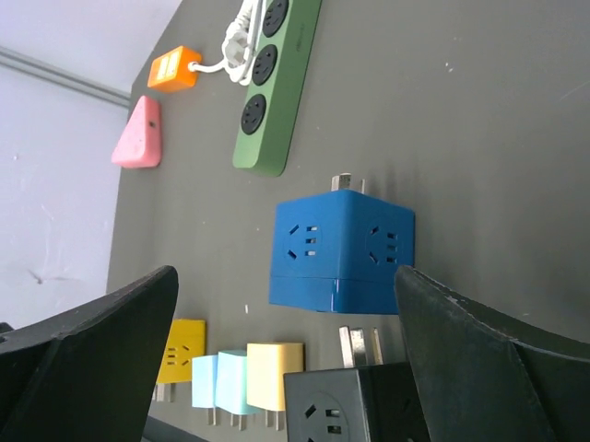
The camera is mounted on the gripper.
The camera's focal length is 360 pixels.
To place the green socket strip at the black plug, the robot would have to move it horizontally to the right in the image.
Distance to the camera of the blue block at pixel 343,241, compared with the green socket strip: closer.
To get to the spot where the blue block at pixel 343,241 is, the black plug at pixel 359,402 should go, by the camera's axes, 3 millimetres left, 63 millimetres up and 25 millimetres forward.
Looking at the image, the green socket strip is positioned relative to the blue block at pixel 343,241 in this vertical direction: up.
